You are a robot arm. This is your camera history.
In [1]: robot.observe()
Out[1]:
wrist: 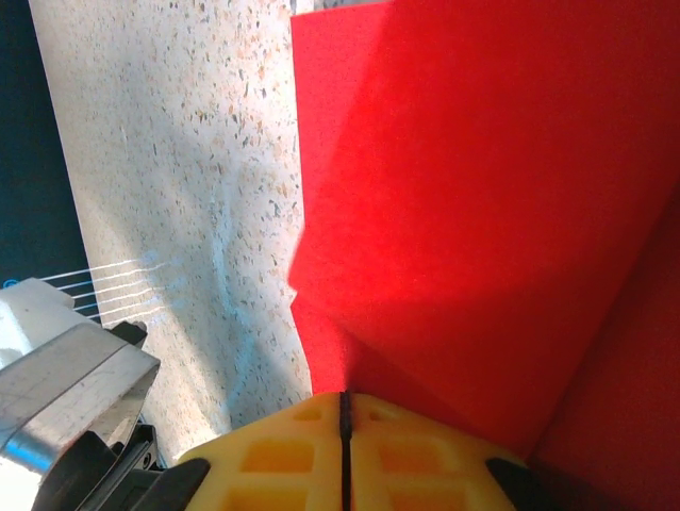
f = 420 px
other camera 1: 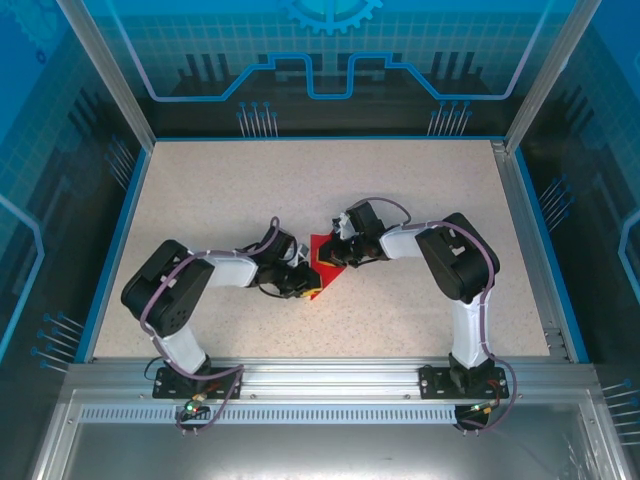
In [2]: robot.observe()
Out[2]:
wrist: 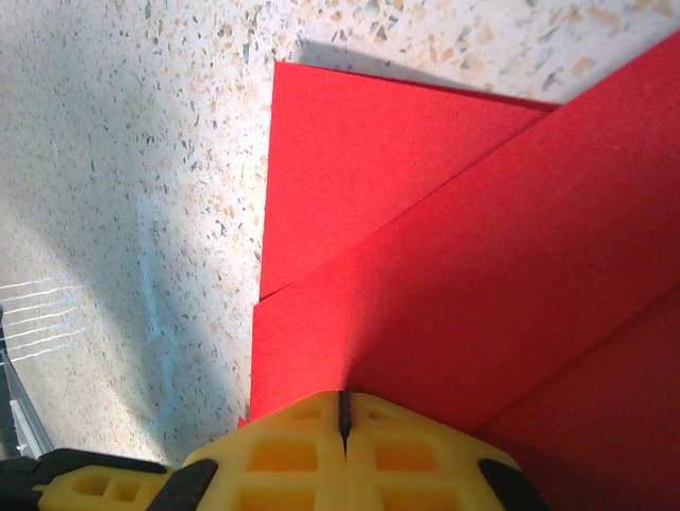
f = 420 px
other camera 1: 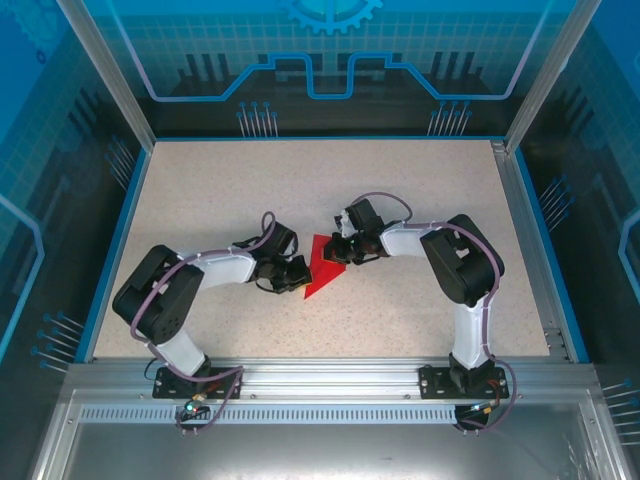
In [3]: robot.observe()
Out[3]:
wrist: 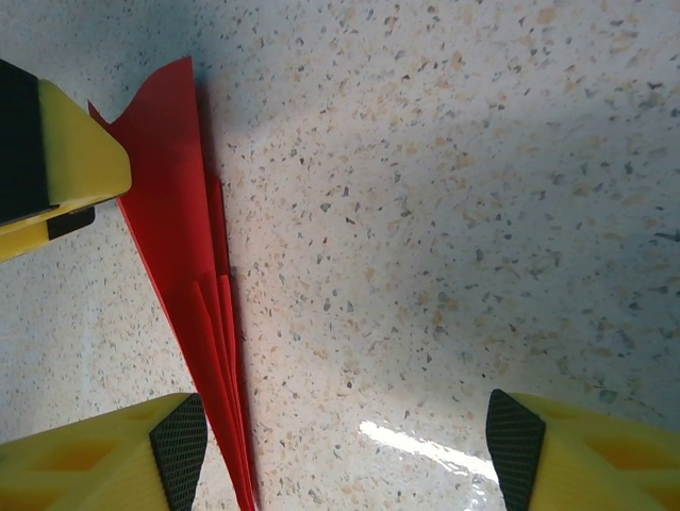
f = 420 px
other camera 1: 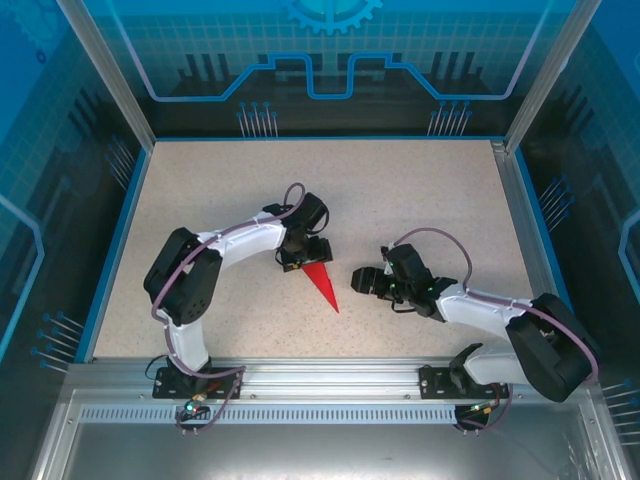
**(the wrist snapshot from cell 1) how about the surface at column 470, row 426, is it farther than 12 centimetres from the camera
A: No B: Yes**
A

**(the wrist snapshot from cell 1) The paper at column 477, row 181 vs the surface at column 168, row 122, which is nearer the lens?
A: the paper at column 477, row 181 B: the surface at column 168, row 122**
A

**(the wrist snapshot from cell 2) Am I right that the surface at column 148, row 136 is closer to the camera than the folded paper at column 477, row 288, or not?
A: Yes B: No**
B

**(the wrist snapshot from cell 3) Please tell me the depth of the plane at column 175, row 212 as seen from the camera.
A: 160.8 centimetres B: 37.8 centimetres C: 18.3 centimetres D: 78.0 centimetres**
C

